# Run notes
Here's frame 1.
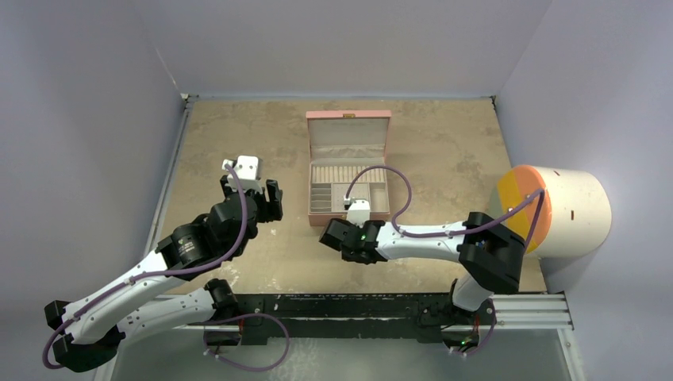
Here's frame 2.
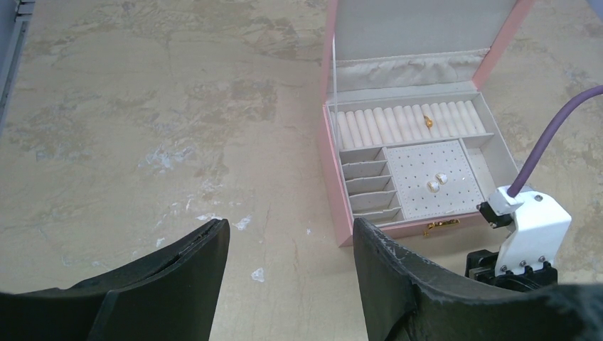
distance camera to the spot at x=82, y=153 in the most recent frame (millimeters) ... 425
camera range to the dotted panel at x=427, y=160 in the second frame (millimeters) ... 384
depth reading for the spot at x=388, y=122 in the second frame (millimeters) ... 411
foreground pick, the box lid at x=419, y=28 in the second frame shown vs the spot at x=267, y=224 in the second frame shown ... box lid at x=419, y=28 in the second frame shown
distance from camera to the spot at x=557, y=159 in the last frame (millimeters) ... 490
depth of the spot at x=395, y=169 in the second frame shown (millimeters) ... 373
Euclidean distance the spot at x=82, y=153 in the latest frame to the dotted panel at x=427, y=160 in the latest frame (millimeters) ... 469
